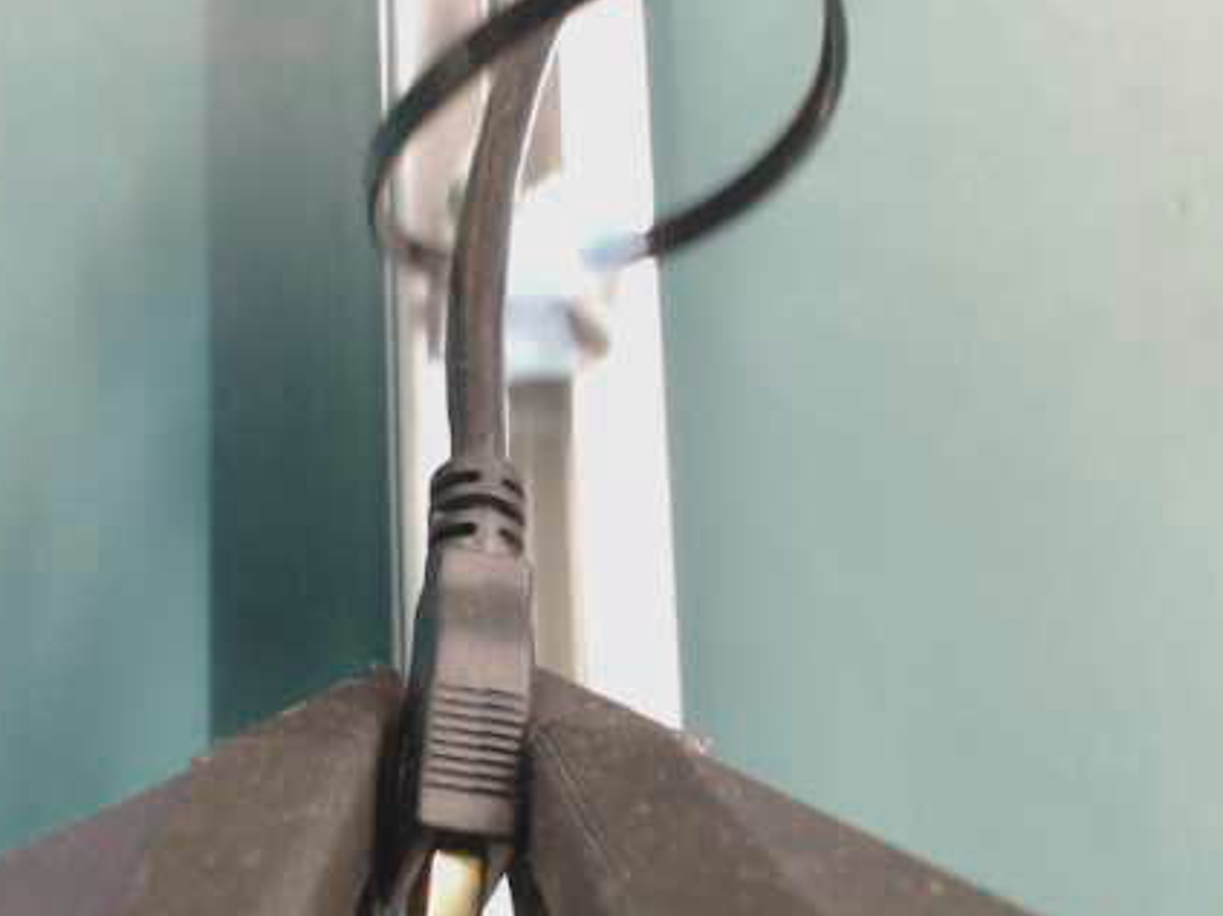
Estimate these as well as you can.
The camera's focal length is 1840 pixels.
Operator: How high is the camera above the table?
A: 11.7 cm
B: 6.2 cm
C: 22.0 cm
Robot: C
